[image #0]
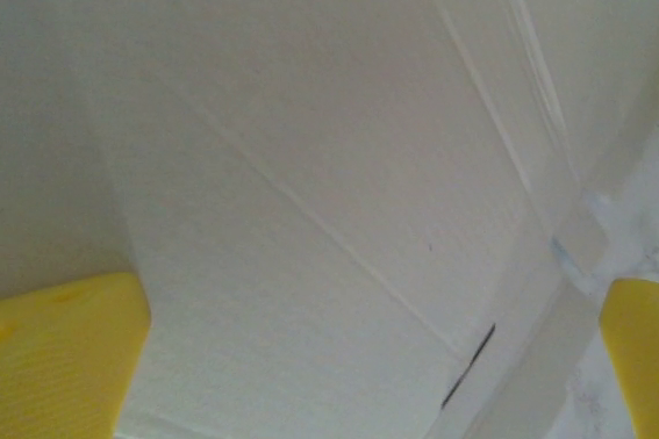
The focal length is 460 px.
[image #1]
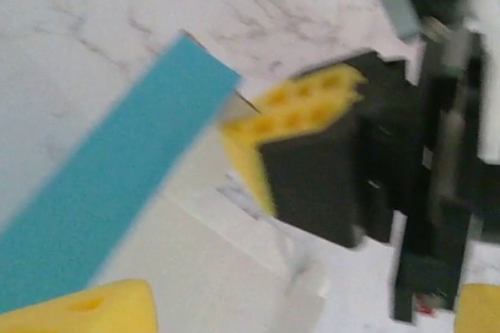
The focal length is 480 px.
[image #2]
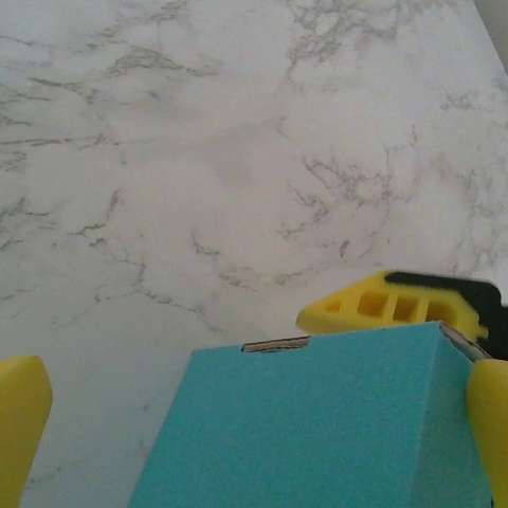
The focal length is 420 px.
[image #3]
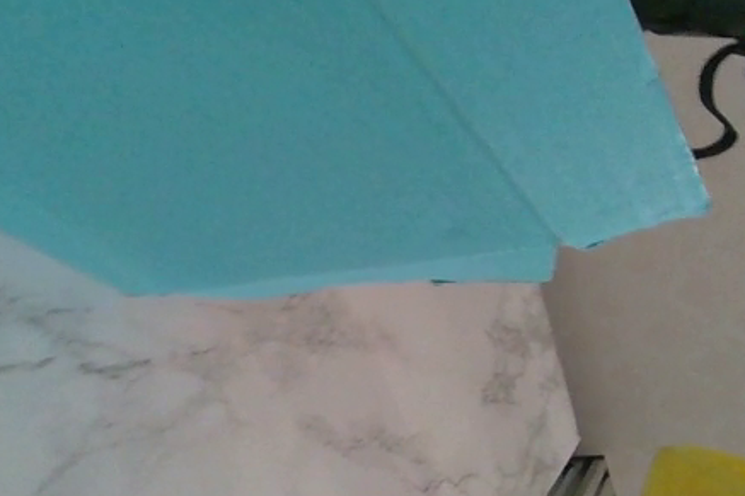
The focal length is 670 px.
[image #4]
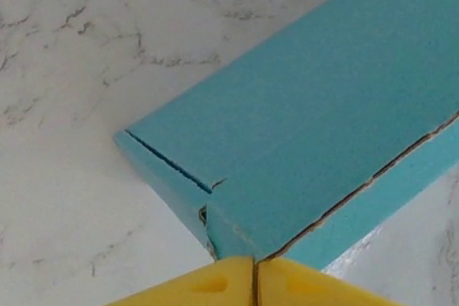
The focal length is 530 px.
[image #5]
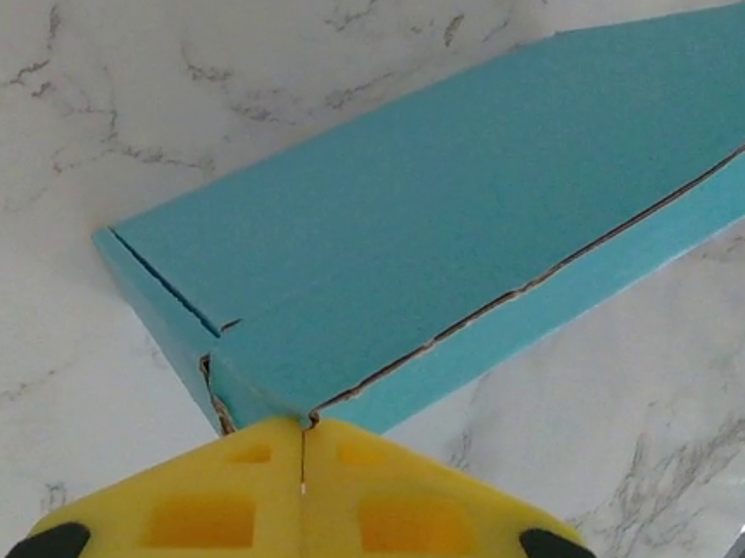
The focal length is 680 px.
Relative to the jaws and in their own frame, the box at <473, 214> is 3 centimetres to the right, 1 centimetre up and 6 centimetres forward.
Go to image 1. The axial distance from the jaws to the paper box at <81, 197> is 4 centimetres.
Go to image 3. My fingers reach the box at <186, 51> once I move 2 centimetres to the left, 5 centimetres up and 5 centimetres forward.
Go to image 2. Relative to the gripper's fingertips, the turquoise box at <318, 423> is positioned 2 centimetres to the right, 2 centimetres down and 0 centimetres forward.
